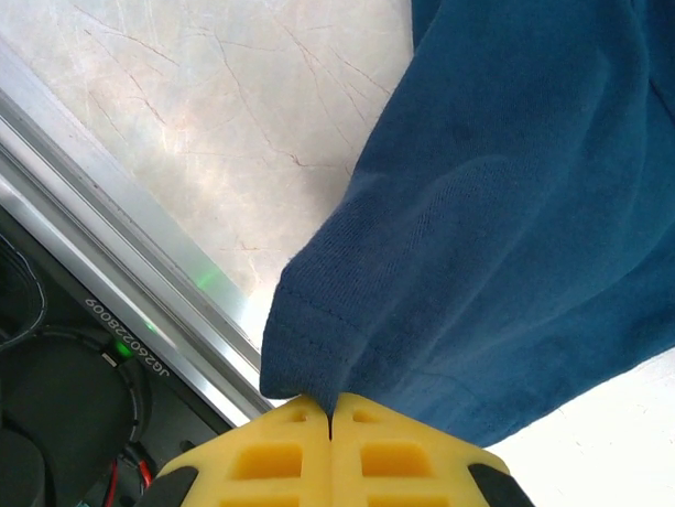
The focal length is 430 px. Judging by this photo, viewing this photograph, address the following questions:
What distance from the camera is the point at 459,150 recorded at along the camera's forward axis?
154mm

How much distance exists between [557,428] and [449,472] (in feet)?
0.537

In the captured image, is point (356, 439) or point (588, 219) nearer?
point (356, 439)

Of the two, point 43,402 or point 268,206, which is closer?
point 43,402

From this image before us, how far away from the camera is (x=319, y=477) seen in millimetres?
60

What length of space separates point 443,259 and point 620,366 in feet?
0.338

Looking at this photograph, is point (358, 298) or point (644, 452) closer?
point (358, 298)

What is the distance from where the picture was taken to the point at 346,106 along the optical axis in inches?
6.81

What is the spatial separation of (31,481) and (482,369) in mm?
154

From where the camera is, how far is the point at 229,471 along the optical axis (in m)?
0.063

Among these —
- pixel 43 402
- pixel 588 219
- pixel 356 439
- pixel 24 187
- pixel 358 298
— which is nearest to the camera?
pixel 356 439

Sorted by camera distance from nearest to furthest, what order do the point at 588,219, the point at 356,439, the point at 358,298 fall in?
the point at 356,439
the point at 358,298
the point at 588,219

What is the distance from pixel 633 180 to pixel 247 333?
0.541 feet

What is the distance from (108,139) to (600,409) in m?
0.242

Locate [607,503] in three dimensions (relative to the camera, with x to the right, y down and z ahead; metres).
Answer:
(0.125, 0.115, 0.200)

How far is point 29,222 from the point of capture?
18.2cm

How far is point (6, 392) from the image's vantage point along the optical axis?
0.402ft

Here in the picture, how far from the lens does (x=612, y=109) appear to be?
156 millimetres

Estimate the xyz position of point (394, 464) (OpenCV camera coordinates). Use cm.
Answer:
(1.0, 3.6, 7.2)

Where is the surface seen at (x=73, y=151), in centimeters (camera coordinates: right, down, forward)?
(-11.4, -4.4, 18.3)

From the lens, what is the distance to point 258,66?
171mm

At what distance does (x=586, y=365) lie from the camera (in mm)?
181

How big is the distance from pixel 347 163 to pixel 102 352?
0.415 feet
